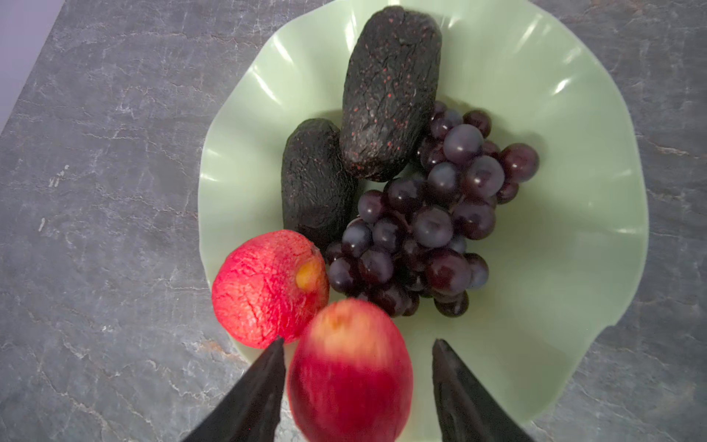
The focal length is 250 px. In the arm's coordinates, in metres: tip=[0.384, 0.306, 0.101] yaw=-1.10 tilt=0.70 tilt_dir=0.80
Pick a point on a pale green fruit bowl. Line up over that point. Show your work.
Pale green fruit bowl: at (563, 251)
Spot straight below the gripper: (354, 354)
Offset right in the picture ≈ 0.090 m
Offset up in the picture ≈ 0.036 m
Picture right, in the arm's axes = (cos(yaw), sin(yaw)) = (cos(-1.10), sin(-1.10)) = (0.454, -0.891)
Picture up, in the arm's axes = (-sin(yaw), cos(yaw)) = (0.891, 0.454)
Move = offset right · picture right + offset up · picture up = 0.090 · (0.454, -0.891) + 0.036 · (0.891, 0.454) = (0.073, -0.064) m
New position = tip + move = (0.384, 0.306) + (0.073, -0.064) = (0.457, 0.242) m
Distance to move = √(0.073² + (-0.064)²) = 0.097 m
Lined up already (within 0.02 m)? 0.097 ≥ 0.02, so no
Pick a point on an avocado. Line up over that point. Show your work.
Avocado: at (394, 62)
Spot straight below the gripper: (354, 354)
Offset right in the picture ≈ 0.018 m
Offset up in the picture ≈ 0.119 m
Picture right, in the arm's axes = (cos(yaw), sin(yaw)) = (cos(-1.10), sin(-1.10)) = (0.454, -0.891)
Picture up, in the arm's axes = (-sin(yaw), cos(yaw)) = (0.891, 0.454)
Move = offset right · picture right + offset up · picture up = 0.018 · (0.454, -0.891) + 0.119 · (0.891, 0.454) = (0.114, 0.038) m
New position = tip + move = (0.384, 0.306) + (0.114, 0.038) = (0.498, 0.344) m
Distance to move = √(0.114² + 0.038²) = 0.120 m
Lined up already (within 0.02 m)? 0.120 ≥ 0.02, so no
